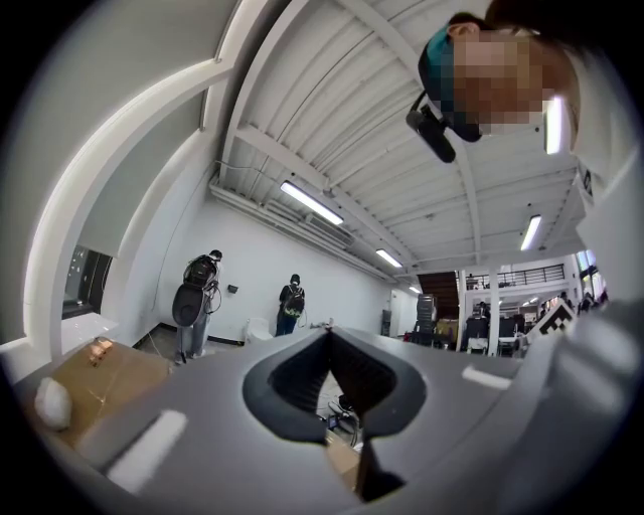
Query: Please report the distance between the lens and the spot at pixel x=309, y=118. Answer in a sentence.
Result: The range from the camera to the spot at pixel x=309, y=118 is 1.27 m.
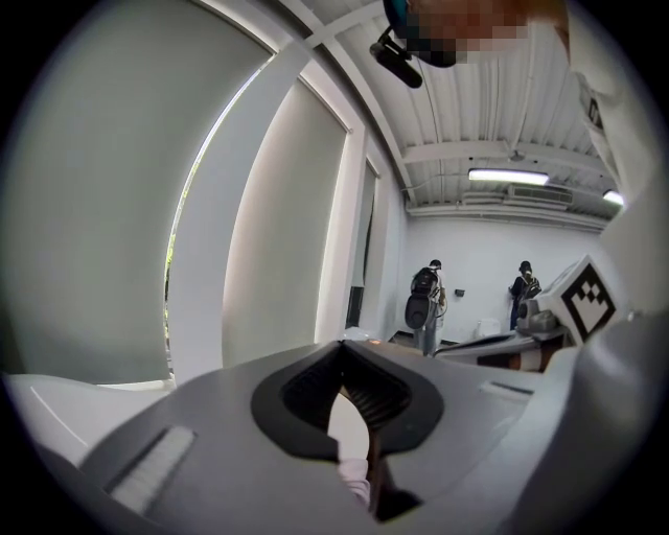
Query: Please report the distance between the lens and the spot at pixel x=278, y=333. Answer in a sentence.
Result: The range from the camera to the spot at pixel x=278, y=333 is 0.92 m.
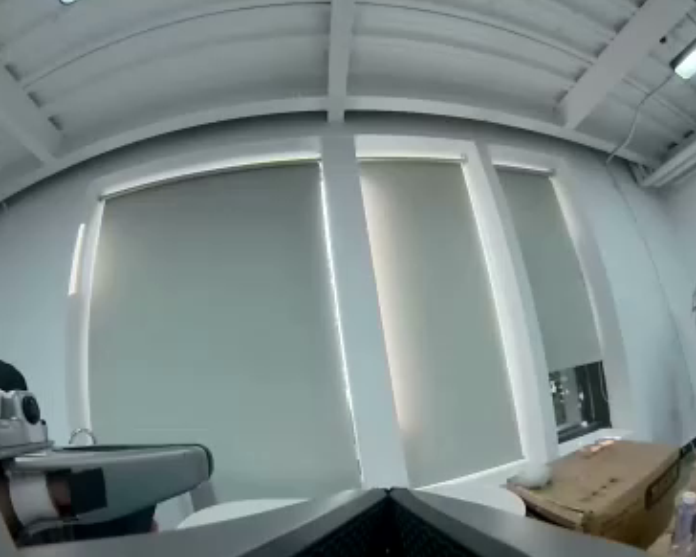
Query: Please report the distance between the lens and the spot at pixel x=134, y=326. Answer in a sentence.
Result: The range from the camera to the spot at pixel x=134, y=326 is 1.52 m.
